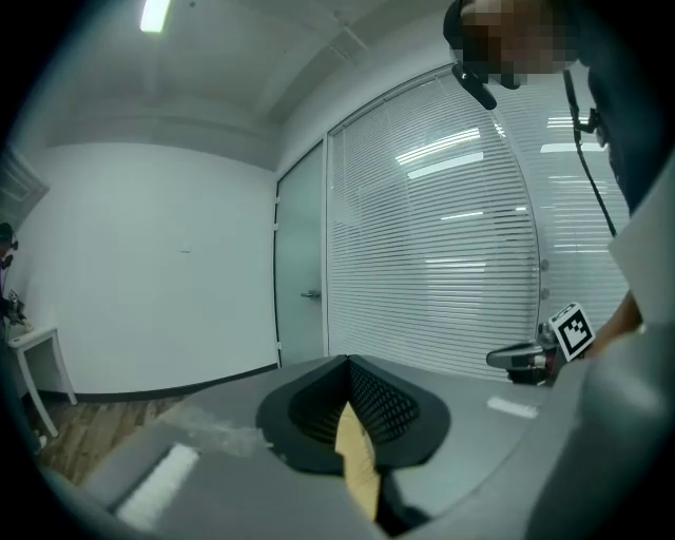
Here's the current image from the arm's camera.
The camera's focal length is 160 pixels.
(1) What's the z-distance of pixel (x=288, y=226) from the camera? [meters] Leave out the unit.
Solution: 1.454
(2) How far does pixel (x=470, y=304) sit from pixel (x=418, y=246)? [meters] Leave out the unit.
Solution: 0.329
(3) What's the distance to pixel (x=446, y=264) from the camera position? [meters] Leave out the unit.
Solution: 0.586
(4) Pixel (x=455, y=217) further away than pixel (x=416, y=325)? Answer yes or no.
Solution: No.
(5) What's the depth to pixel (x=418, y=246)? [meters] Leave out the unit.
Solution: 0.667
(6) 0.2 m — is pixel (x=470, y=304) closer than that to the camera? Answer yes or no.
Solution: No.
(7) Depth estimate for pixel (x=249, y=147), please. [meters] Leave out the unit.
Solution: 1.427
